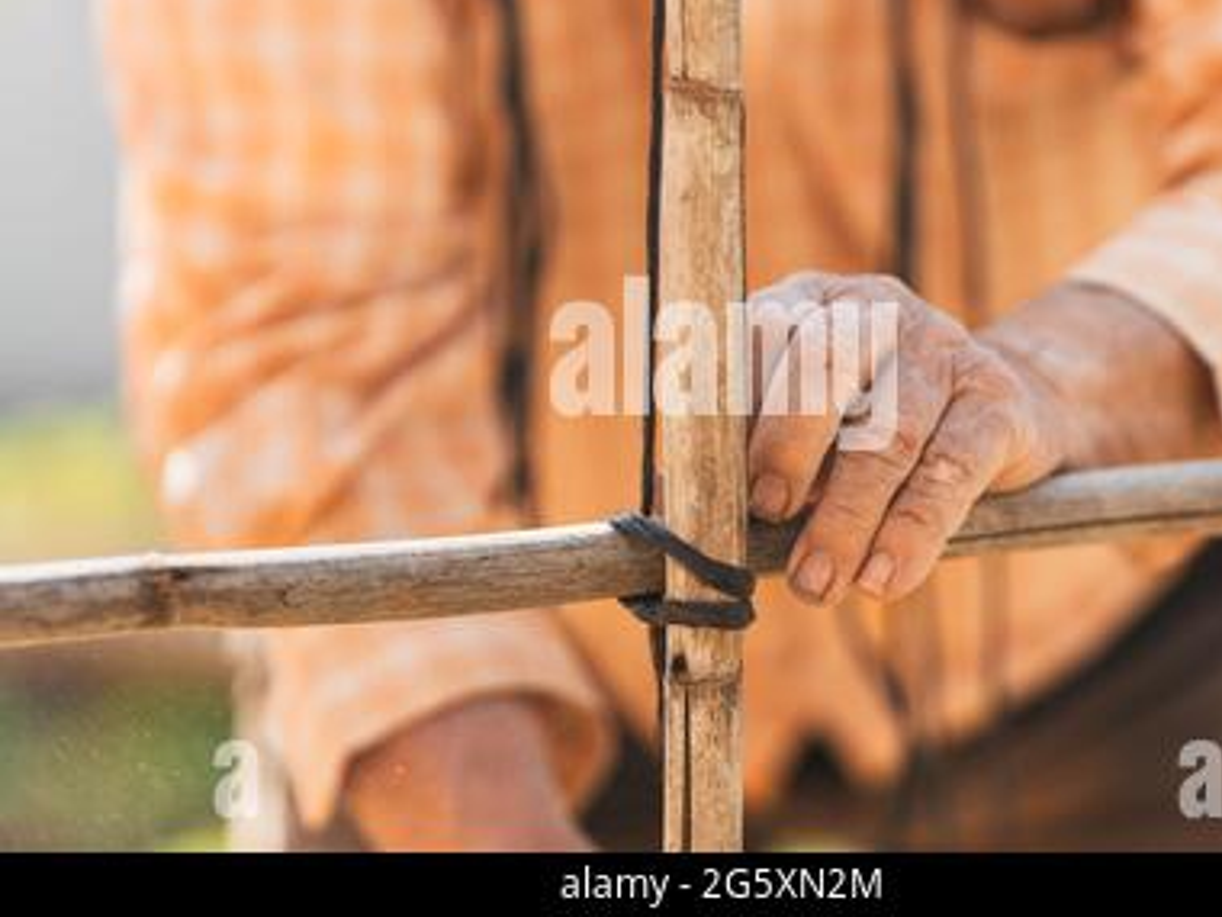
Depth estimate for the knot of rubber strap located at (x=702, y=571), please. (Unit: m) 1.064
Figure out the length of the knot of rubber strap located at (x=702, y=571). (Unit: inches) 2.0
